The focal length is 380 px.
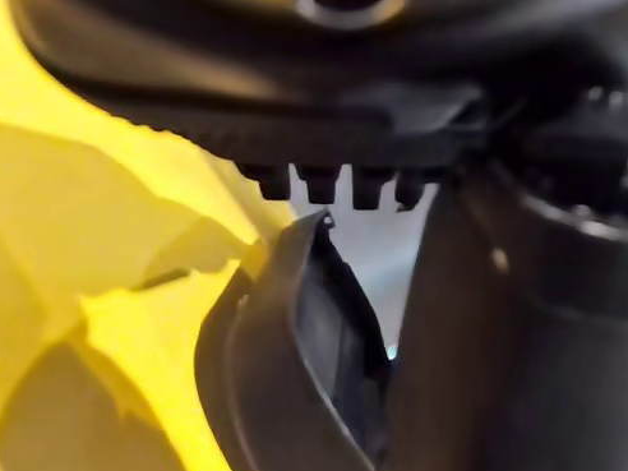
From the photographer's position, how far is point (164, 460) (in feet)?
0.430

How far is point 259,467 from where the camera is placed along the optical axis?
90mm

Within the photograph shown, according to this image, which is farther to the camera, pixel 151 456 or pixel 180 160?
pixel 180 160

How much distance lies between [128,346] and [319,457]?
0.085 m

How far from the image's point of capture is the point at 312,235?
146 millimetres

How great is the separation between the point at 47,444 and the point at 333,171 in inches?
4.34

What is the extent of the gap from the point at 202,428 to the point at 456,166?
13.4 centimetres

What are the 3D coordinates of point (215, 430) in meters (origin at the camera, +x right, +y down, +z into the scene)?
(-0.026, 0.051, 0.101)

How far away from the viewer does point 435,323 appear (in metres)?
0.055

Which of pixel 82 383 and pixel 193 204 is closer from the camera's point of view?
pixel 82 383

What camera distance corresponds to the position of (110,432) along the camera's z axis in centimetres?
12.3

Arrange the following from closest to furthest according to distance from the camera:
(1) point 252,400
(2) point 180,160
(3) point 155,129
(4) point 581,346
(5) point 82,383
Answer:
1. (4) point 581,346
2. (3) point 155,129
3. (1) point 252,400
4. (5) point 82,383
5. (2) point 180,160

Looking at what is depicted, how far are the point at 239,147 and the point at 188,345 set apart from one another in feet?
0.374

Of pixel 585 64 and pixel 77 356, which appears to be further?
pixel 77 356

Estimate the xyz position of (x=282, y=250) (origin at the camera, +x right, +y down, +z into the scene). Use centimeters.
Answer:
(-1.2, 0.6, 14.3)

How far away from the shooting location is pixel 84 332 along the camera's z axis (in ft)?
0.430

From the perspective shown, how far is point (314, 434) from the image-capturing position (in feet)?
0.284

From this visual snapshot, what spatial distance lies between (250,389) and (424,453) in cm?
4.9

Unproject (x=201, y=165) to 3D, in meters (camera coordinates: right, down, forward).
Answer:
(-0.065, -0.041, 0.228)

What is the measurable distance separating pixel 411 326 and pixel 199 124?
0.153ft

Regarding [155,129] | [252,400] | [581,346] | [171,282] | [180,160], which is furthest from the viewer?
[180,160]

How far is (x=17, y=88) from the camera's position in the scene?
0.149 metres

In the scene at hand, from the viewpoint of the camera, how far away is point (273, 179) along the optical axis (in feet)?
0.340
